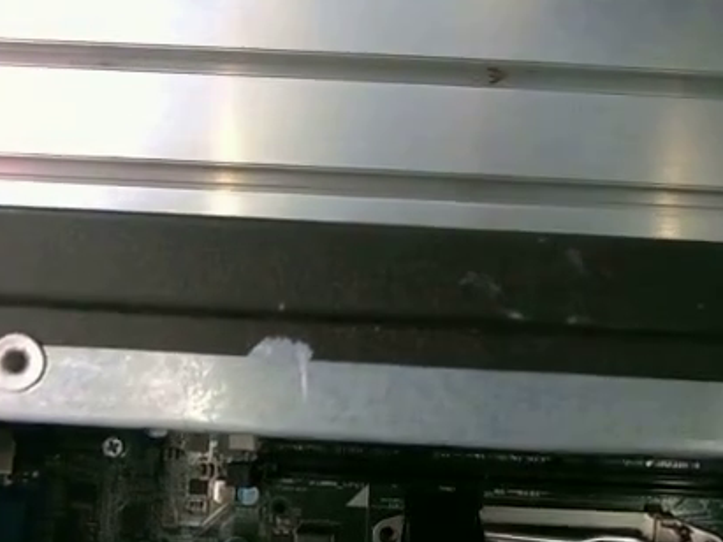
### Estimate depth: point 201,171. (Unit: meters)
I'd estimate 0.240 meters.

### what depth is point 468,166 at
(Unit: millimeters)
It's roughly 238 millimeters from the lens.

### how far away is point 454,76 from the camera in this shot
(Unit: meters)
Point 454,76 sits about 0.243 meters away.

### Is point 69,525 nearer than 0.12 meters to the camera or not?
No.

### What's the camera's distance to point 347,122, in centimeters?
24.0 centimeters or so.

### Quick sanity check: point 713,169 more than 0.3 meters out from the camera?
No.

